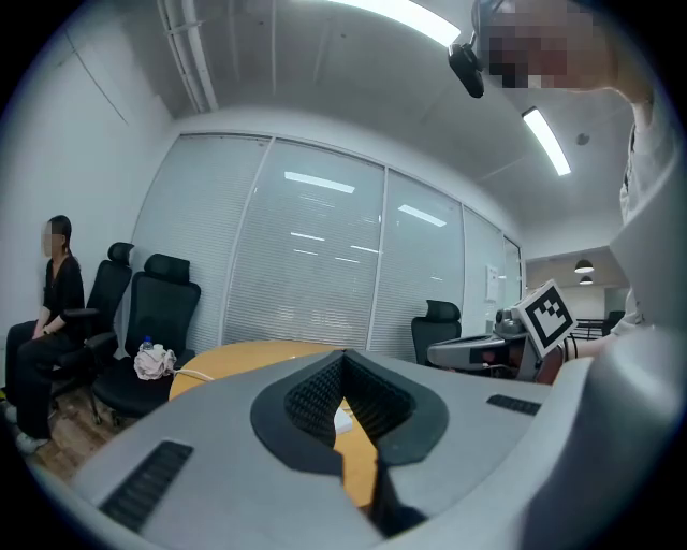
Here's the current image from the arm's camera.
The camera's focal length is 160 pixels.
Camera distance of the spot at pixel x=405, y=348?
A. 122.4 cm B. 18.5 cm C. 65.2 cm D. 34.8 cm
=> A
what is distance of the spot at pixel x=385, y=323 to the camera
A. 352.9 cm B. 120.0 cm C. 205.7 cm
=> B
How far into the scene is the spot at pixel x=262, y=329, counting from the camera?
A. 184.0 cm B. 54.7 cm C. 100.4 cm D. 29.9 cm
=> C
